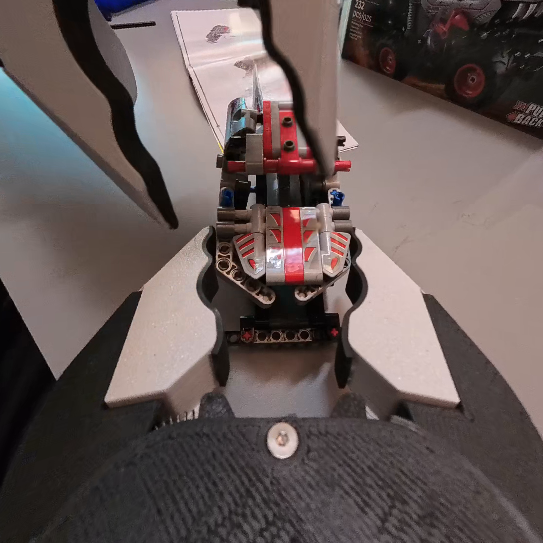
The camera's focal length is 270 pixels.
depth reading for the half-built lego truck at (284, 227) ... 0.12 m
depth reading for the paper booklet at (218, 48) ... 0.34 m
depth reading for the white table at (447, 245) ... 0.20 m
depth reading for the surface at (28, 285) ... 0.19 m
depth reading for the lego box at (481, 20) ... 0.23 m
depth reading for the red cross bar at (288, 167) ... 0.12 m
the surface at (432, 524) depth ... 0.04 m
